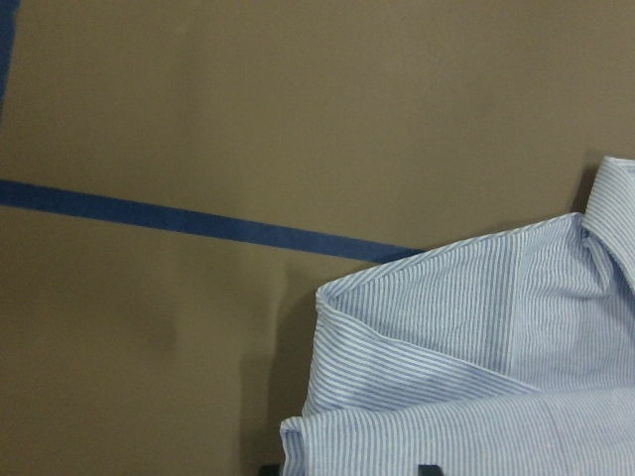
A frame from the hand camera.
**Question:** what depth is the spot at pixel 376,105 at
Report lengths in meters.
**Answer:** 0.223 meters

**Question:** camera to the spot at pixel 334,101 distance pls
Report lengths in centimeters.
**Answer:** 21.7 centimeters

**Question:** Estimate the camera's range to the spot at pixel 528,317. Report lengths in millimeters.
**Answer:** 251 millimeters

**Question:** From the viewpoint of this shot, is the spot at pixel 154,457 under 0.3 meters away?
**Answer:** yes

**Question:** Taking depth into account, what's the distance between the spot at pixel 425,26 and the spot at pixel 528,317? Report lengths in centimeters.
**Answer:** 16.2 centimeters

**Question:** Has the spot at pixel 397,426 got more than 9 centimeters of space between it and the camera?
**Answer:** yes

